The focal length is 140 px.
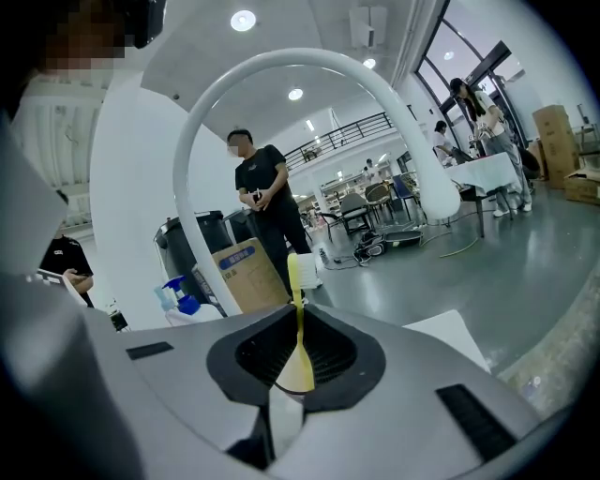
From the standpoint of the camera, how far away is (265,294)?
1.053m

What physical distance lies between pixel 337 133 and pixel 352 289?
7.126 meters

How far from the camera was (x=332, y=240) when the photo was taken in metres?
2.958

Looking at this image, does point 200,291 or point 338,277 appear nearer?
point 200,291

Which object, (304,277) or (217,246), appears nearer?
(304,277)

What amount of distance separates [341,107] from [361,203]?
594.8 cm

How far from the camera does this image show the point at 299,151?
6476mm

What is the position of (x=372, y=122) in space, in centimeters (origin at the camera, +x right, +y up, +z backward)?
(291.2, 478.2, -460.2)

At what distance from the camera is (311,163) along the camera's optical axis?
18.616 ft

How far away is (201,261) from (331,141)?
22.817 ft

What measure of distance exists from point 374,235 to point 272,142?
7.025m

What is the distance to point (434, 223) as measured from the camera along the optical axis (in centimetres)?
152.0

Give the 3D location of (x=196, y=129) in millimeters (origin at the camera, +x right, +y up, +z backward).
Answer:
(-100, 102, -96)

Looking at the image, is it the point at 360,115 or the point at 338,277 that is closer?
the point at 338,277

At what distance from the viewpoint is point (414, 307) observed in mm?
659

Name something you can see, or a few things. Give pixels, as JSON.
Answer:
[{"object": "yellow toothbrush", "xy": [298, 369]}]

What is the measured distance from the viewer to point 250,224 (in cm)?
160.6

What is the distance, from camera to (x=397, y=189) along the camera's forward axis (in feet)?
6.814
